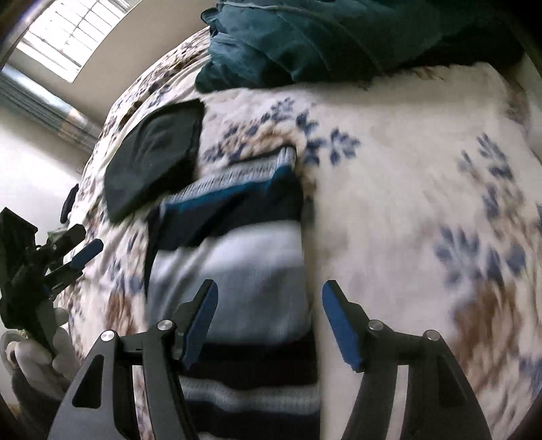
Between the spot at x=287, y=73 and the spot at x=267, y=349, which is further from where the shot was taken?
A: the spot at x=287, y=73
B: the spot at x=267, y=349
A
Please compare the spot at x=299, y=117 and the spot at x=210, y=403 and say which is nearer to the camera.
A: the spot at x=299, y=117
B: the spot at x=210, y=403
B
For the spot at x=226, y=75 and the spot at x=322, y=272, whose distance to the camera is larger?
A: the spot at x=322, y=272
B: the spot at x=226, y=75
B
